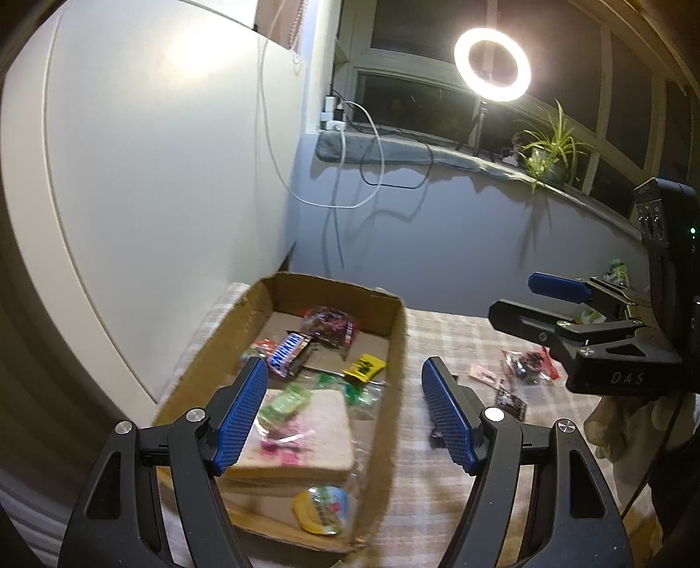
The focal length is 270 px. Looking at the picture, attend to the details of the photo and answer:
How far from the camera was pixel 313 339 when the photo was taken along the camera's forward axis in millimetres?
288

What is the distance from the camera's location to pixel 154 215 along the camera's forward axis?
202mm

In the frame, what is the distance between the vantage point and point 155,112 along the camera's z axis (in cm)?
15.5

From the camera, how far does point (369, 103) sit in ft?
3.809

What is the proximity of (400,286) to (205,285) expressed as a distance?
2.063 feet

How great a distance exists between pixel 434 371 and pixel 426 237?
0.689 metres

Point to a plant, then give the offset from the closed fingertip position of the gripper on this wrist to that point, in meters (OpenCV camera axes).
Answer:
(549, 153), offset (0.587, -0.428, 0.398)

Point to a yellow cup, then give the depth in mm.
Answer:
(321, 508), 148 mm

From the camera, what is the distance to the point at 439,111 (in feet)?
3.716

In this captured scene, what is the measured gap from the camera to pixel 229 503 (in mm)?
152

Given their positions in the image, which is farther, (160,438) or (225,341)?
(225,341)

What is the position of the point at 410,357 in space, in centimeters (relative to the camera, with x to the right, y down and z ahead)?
(7.8, 8.0, 31.0)

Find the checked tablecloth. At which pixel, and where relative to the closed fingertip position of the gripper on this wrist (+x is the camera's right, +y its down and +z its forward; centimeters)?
(436, 480), offset (8.4, 13.8, 5.9)

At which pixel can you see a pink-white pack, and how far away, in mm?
[301,438], 183 mm

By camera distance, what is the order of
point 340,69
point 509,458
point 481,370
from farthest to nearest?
point 340,69, point 481,370, point 509,458

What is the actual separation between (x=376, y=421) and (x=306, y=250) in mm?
645

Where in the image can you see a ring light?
(493, 64)

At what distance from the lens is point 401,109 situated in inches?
45.66

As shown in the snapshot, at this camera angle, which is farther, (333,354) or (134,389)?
(333,354)

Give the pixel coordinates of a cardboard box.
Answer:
(396, 349)

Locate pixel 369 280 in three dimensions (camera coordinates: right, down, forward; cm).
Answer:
(7.7, -3.2, 84.2)

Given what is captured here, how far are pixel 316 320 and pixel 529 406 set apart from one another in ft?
0.939

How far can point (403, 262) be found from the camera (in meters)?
0.792
